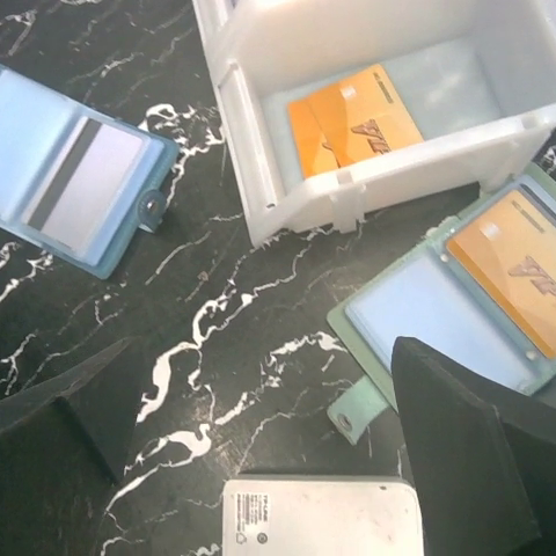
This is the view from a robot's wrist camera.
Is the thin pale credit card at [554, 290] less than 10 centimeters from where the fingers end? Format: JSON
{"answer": false}
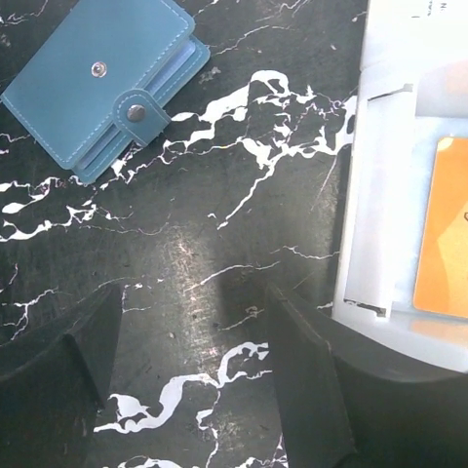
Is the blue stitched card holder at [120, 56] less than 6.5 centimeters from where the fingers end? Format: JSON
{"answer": false}
